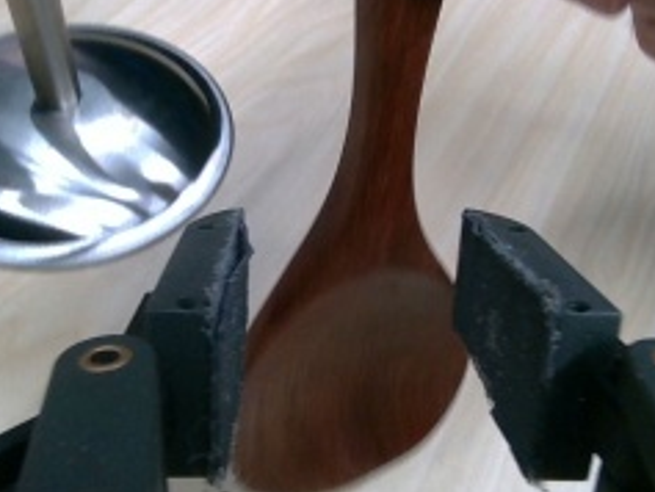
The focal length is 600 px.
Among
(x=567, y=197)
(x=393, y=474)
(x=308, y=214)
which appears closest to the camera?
(x=393, y=474)

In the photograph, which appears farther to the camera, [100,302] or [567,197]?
[567,197]

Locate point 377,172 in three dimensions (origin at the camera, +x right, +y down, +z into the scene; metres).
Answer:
(0.010, -0.015, 0.126)

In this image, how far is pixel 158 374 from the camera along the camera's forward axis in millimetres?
68

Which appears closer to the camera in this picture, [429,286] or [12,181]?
[429,286]

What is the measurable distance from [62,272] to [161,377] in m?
0.173

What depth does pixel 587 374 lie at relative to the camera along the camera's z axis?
0.255 feet

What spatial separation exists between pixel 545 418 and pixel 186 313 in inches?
1.89

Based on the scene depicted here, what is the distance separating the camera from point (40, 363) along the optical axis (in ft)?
0.678

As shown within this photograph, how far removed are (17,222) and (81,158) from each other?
3.8 cm

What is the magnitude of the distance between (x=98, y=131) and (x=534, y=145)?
0.704ft

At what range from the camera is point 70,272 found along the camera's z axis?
0.228 m

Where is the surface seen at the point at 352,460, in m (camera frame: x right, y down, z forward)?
(0.007, 0.065, 0.187)

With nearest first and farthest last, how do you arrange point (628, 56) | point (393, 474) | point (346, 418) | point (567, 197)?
point (346, 418) → point (393, 474) → point (567, 197) → point (628, 56)

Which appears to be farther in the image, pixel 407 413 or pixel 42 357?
pixel 42 357

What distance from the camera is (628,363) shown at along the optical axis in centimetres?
7.2

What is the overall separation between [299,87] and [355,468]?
0.634 feet

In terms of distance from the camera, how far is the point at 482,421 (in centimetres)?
22.3

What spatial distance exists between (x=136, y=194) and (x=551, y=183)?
0.196 metres

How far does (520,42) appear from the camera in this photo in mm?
359

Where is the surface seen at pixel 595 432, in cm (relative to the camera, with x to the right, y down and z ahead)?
(3.4, 2.4, 7.9)

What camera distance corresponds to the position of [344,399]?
0.552 feet

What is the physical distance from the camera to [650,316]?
0.263 metres
